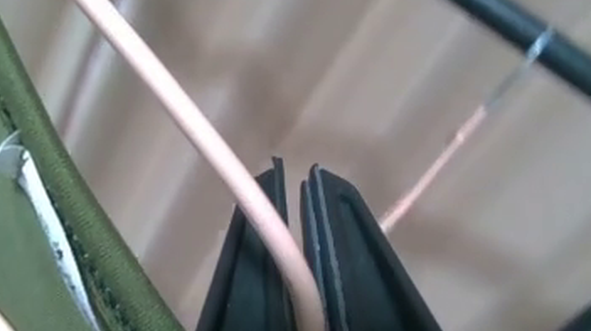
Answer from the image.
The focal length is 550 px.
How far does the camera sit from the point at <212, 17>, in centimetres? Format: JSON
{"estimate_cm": 61.4}

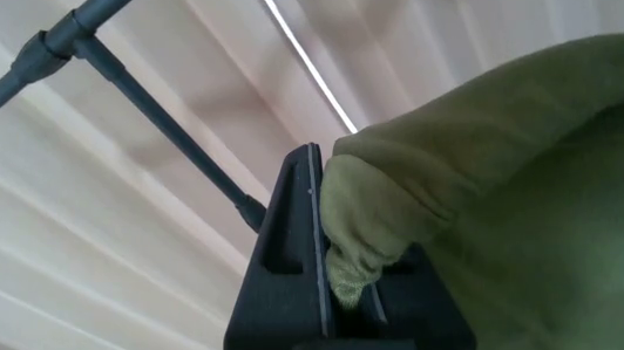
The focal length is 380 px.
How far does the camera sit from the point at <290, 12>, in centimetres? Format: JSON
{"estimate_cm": 53.5}

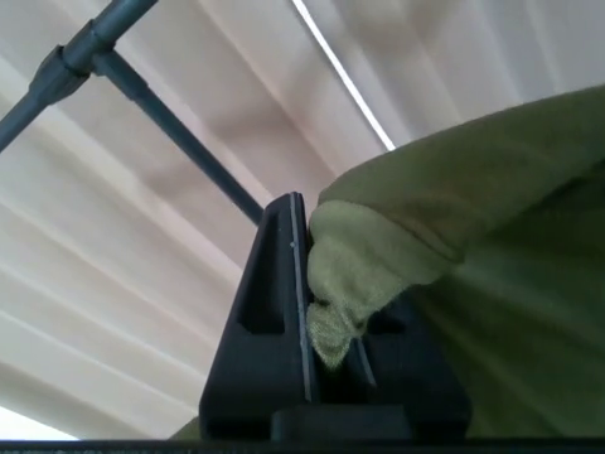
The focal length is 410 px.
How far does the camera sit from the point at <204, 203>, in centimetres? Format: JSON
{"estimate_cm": 65.6}

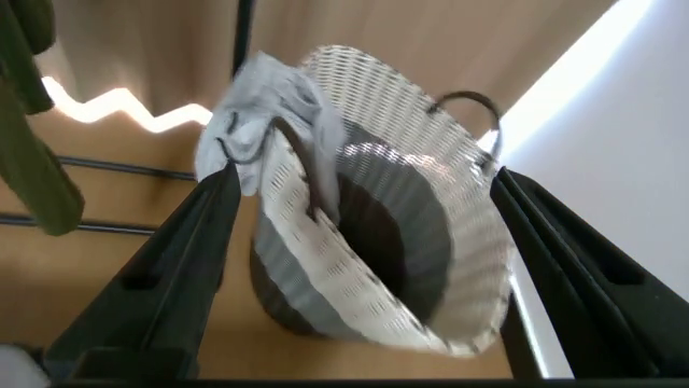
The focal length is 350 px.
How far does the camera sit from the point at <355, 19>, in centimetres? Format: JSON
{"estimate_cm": 76.3}

